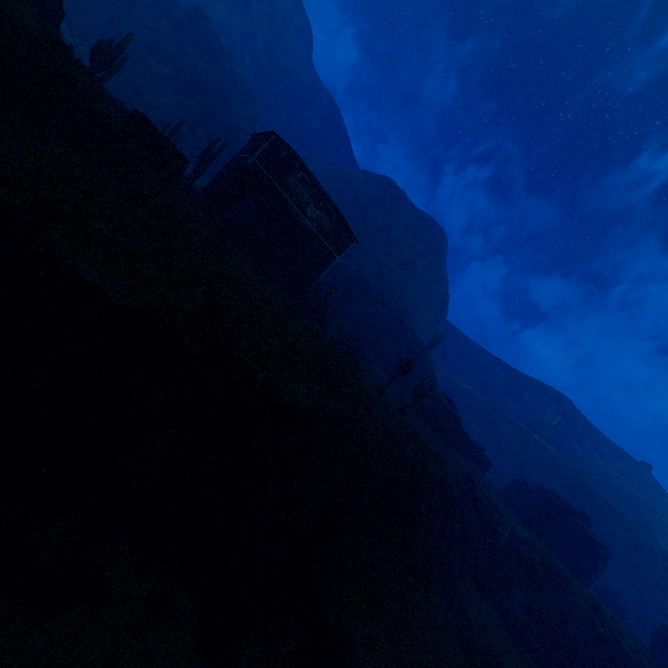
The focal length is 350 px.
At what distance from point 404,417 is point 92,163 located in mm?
23578

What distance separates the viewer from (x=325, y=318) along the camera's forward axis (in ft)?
100

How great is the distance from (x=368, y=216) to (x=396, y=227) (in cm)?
593

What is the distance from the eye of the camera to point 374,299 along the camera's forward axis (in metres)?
46.2

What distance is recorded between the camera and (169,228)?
15.9 metres

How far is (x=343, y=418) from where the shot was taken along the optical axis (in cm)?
1704

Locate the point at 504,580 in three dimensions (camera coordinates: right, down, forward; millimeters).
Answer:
(12772, 18384, 25960)

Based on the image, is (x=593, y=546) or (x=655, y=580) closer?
(x=593, y=546)

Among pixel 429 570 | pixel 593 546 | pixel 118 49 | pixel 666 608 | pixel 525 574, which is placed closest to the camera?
pixel 429 570

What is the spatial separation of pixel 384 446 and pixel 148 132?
20.9 metres

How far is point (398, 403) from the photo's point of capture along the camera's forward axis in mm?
31959

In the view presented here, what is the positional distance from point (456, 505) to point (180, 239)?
25556 mm

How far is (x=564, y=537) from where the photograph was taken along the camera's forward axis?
34.8 meters

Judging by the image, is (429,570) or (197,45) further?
(197,45)

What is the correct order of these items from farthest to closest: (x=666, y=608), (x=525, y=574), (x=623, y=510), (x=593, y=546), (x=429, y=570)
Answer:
(x=623, y=510)
(x=666, y=608)
(x=593, y=546)
(x=525, y=574)
(x=429, y=570)

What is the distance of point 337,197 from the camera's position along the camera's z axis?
63.4 metres

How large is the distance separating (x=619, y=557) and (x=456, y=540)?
41137mm

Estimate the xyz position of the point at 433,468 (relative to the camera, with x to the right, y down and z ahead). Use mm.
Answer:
(6322, 8518, 22018)

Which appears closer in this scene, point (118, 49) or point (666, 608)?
point (118, 49)

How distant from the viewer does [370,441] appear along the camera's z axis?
17.9 meters

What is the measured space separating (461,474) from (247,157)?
1221 inches

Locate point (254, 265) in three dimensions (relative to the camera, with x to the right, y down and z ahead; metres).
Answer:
(-5.26, -4.54, 23.28)

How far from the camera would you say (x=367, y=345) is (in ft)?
140
